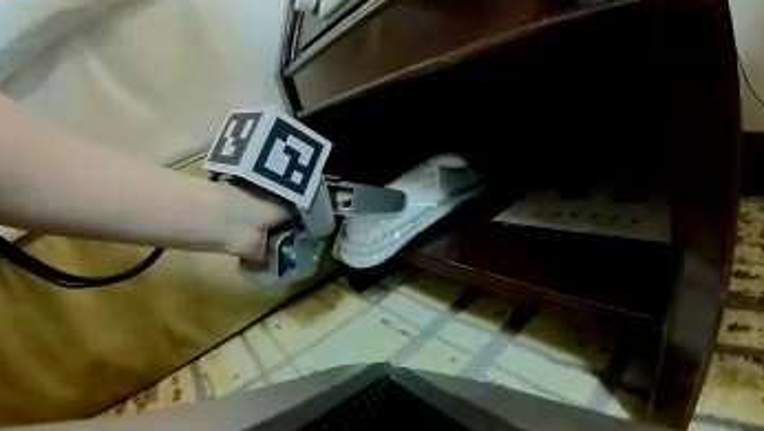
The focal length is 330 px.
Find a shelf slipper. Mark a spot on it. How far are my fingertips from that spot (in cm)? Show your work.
Where the fingertips would meet: at (363, 351), depth: about 10.7 cm
Shelf slipper: at (436, 186), depth: about 40.3 cm
Forward = object depth - fingertip depth = 40.3 - 10.7 = 29.6 cm
Right of the fingertips: about 7.1 cm
Down from the fingertips: about -6.4 cm
Straight-line distance = sqrt(forward^2 + right^2 + down^2) = sqrt(29.6^2 + 7.1^2 + (-6.4)^2) = 31.1 cm
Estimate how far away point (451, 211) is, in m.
0.399
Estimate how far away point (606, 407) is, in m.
0.227
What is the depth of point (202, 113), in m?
0.450
